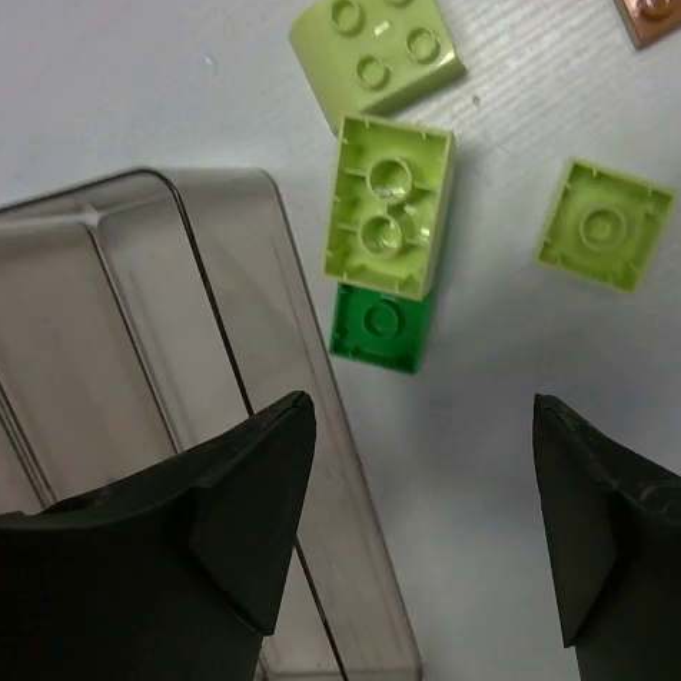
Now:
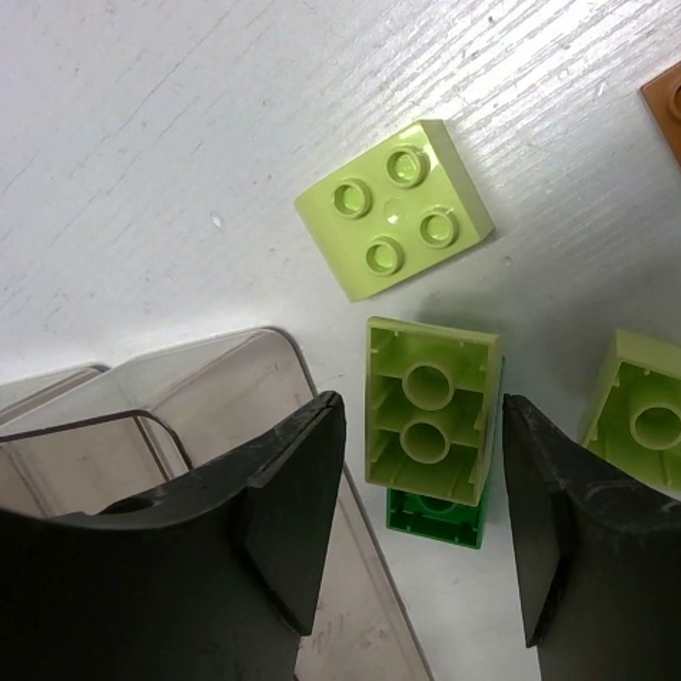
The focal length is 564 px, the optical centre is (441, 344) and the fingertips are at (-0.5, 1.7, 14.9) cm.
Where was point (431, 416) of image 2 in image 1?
[389, 212]
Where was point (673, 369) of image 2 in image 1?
[615, 170]
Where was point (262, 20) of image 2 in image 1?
out of view
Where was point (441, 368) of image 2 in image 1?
[403, 162]
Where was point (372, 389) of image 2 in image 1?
[338, 187]
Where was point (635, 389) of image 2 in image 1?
[584, 193]
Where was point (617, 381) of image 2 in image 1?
[569, 183]
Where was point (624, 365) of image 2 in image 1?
[575, 167]
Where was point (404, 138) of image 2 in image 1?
out of view
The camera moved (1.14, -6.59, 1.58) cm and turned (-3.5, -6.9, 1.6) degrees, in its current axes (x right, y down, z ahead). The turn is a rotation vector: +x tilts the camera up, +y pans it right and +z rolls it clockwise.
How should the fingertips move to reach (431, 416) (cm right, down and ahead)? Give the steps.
Same point in image 1: (389, 212)
Lens distortion: small
With the camera's turn undone = (389, 212) rotated by (3.5, 6.9, -1.6) degrees = (453, 176)
Disparity in y = 176 − 416 = -240 px
Pixels from centre = 176 − 344 = -168 px
Depth = (focal length × move down − pixels from centre × move ahead) / disparity = (564 × (-6.59) − (-168) × 1.58) / (-240) = (-3716.76 − (-265.44)) / (-240) = -3451.32 / (-240) = 14.4 cm
Right of the camera = (x − centre x) × depth / focal length = (431 − 441) × 14.4 / 564 = -0.3 cm
Down from the camera = (y − centre y) × depth / focal length = (416 − 344) × 14.4 / 564 = 1.8 cm
Offset = (right, down, depth) − fingertips = (-0.3, 1.8, 14.4) − (-0.5, 1.7, 14.9) = (0.2, 0.1, -0.5) cm
Is that point where the fingertips would close? yes
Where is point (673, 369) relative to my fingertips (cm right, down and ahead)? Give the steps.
Same point in image 1: (615, 170)
Lens distortion: small
With the camera's turn undone = (615, 170) rotated by (3.5, 6.9, -1.6) degrees = (692, 116)
Disparity in y = 116 − 369 = -253 px
Pixels from centre = 116 − 344 = -228 px
Depth = (focal length × move down − pixels from centre × move ahead) / disparity = (564 × (-6.59) − (-228) × 1.58) / (-253) = (-3716.76 − (-360.24)) / (-253) = -3356.52 / (-253) = 13.3 cm
Right of the camera = (x − centre x) × depth / focal length = (673 − 441) × 13.3 / 564 = 5.5 cm
Down from the camera = (y − centre y) × depth / focal length = (369 − 344) × 13.3 / 564 = 0.6 cm
Offset = (right, down, depth) − fingertips = (5.5, 0.6, 13.3) − (-0.5, 1.7, 14.9) = (6.0, -1.1, -1.6) cm
Is that point where the fingertips would close? no
